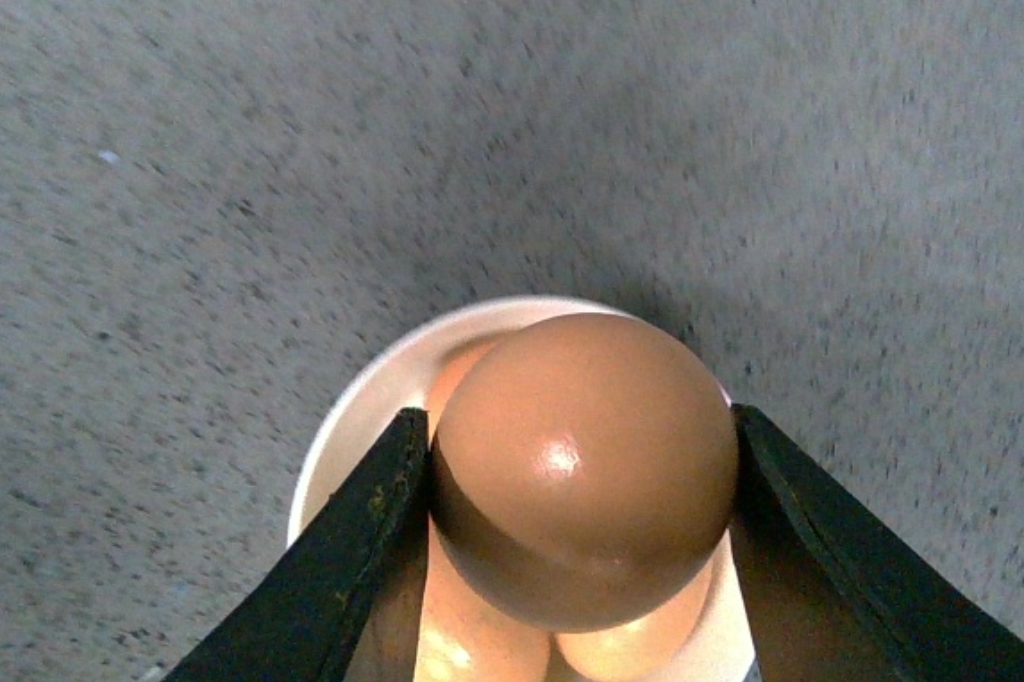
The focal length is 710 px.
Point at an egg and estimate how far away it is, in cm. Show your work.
Location: (583, 456)
Endpoints: (585, 315), (585, 631)
Size in pixels = 631 − 315 = 316 px
Actual size ≈ 4.0 cm
Distance = focal length × actual size / size in pixels = 710 × 4.0 / 316 = 9.0 cm
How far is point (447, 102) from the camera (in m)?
0.23
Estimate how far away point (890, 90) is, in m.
0.25
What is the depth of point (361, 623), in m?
0.07
